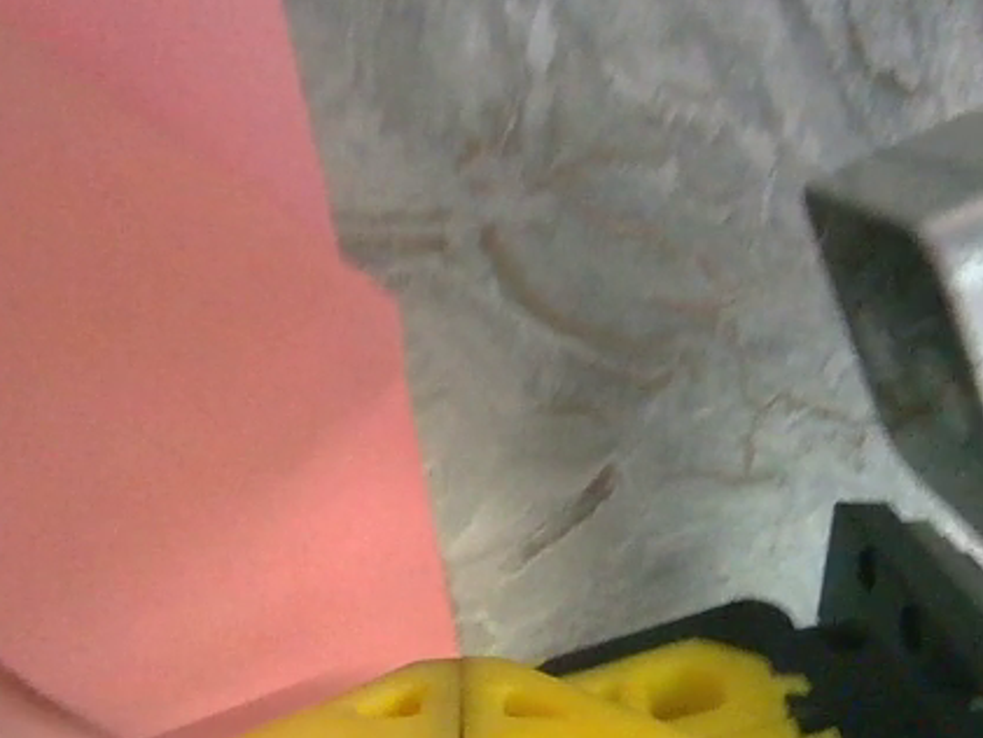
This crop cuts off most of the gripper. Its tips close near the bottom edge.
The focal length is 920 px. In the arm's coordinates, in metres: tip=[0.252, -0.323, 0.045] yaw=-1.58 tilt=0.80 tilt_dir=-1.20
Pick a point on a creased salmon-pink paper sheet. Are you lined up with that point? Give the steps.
Creased salmon-pink paper sheet: at (54, 498)
Going straight down, the gripper lands at: (319, 631)
Offset right in the picture ≈ -0.029 m
Offset up in the picture ≈ 0.024 m
Picture right, in the arm's axes = (cos(yaw), sin(yaw)) = (cos(-1.58), sin(-1.58)) = (-0.009, -1.000)
Picture up, in the arm's axes = (-sin(yaw), cos(yaw)) = (1.000, -0.009)
Move = offset right * picture right + offset up * picture up = -0.029 * (-0.009, -1.000) + 0.024 * (1.000, -0.009) = (0.024, 0.029) m
Goal = tip + move = (0.252, -0.323) + (0.024, 0.029) = (0.276, -0.294) m
Length of the move = sqrt(0.024^2 + 0.029^2) = 0.038 m
Lined up (within 0.02 m)? 0.038 >= 0.02, so no
